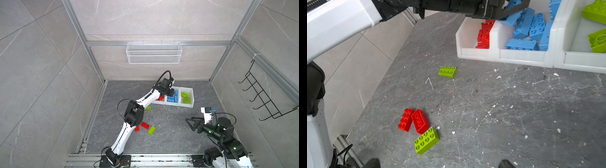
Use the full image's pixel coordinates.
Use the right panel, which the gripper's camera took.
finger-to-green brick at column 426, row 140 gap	301 millimetres
